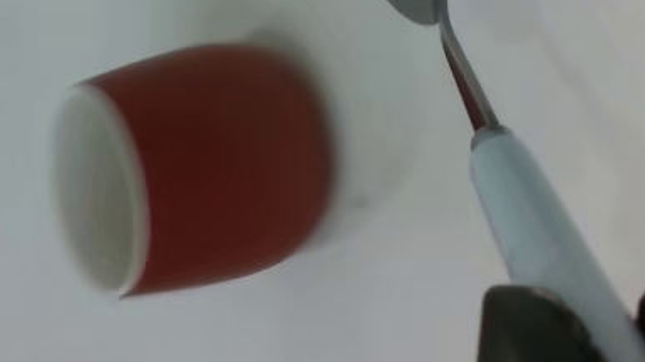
Grasp planning: width of the red cup @ column 193, row 156?
A: 8.3 inches
B: 4.3 inches
C: 2.2 inches
B: 4.3 inches

